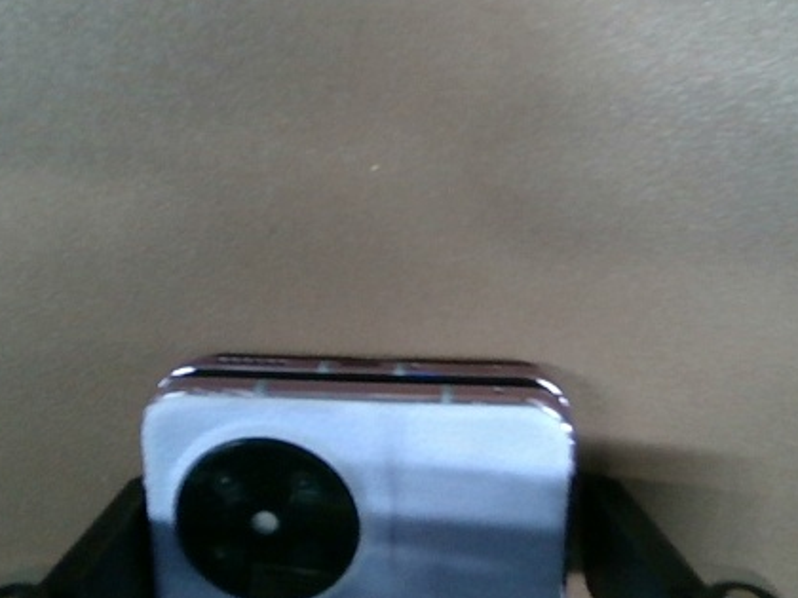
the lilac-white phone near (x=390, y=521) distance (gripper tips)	0.04 m.
